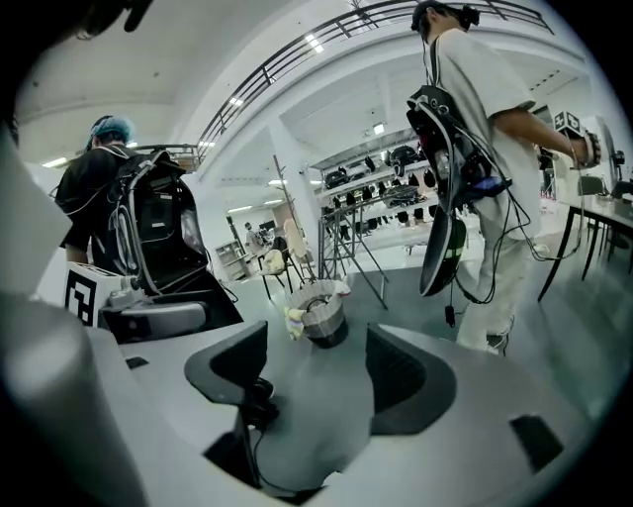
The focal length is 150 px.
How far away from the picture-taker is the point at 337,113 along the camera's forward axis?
2.25 m

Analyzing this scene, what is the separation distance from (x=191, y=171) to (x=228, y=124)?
4.847 feet

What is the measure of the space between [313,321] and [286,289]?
1.43 meters

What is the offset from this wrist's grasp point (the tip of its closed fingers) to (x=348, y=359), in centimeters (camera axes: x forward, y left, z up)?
(79.4, -23.9, -73.1)

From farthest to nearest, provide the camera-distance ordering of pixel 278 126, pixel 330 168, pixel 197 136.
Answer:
pixel 197 136, pixel 330 168, pixel 278 126

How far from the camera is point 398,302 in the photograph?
1256 mm

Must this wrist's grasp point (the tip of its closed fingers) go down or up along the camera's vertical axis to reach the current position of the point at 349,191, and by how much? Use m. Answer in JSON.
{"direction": "up", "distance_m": 0.972}

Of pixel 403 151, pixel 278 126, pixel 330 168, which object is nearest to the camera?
pixel 403 151

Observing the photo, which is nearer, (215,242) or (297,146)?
(297,146)

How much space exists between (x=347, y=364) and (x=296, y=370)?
38.5 cm

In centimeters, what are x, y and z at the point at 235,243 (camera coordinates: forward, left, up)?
(482.8, 275.3, 18.5)

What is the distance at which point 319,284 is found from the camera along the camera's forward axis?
4.239 ft

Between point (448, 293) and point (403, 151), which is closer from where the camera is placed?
point (448, 293)

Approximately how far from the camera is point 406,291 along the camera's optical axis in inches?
52.90

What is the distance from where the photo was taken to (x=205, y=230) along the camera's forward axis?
3981 mm

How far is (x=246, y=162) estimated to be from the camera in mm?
3093

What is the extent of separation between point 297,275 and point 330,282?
1.60 meters

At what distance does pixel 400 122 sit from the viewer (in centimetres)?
245.7

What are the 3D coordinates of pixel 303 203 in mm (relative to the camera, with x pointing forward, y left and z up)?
(1947, 166, 599)

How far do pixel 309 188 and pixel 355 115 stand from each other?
7.014ft

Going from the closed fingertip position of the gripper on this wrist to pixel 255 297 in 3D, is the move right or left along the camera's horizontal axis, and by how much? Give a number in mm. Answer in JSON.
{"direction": "left", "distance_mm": 1010}

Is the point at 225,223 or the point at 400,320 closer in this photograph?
the point at 400,320

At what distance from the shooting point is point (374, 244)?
192.8cm

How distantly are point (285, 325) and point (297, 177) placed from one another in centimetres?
178.6

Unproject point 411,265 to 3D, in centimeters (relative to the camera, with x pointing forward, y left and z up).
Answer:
(193.4, -138.4, -25.1)

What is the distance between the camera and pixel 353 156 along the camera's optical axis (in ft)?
6.68

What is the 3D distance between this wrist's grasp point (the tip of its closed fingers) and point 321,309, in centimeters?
93.4
